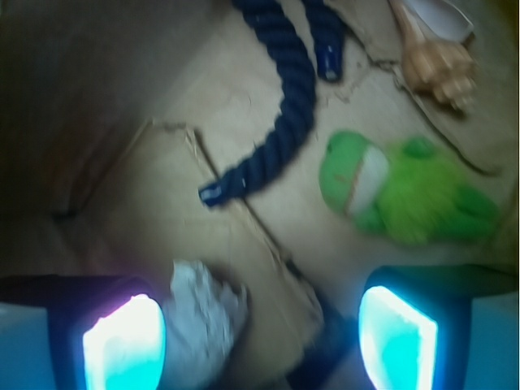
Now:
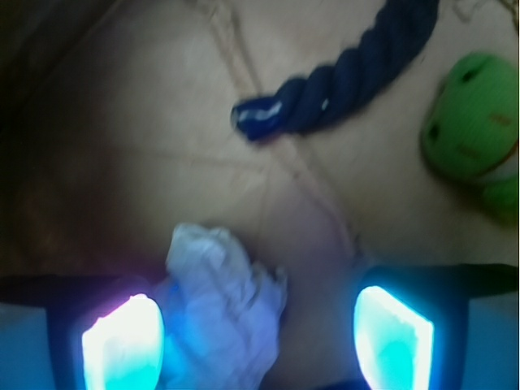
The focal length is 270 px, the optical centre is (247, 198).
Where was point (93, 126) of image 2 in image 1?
[128, 208]
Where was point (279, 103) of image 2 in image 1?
[219, 186]
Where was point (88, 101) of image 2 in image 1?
[125, 194]
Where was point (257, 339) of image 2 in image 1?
[212, 324]
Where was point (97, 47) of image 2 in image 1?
[126, 162]
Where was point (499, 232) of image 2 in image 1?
[389, 247]
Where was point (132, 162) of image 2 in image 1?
[152, 227]
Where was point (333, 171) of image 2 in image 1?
[267, 218]
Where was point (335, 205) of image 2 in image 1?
[270, 240]
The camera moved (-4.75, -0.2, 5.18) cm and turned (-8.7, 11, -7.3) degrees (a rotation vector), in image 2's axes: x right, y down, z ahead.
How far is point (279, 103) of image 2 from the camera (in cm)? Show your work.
In image 1: (219, 186)
Lens distortion: small
Without the rotation = (219, 186) rotated by (8.7, -11, 7.3) degrees = (168, 136)
Disparity in x = 168 - 279 = -111 px
Pixels from centre = 168 - 247 = -79 px
Depth = (focal length × move right - pixels from centre × move ahead) / disparity = (270 × (-4.75) - (-79) × 5.18) / (-111) = (-1282.5 - (-409.22)) / (-111) = -873.28 / (-111) = 7.9 cm
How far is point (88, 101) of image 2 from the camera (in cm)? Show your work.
In image 1: (125, 194)
Lens distortion: too large to triangulate
Estimated depth ≈ 10.4 cm
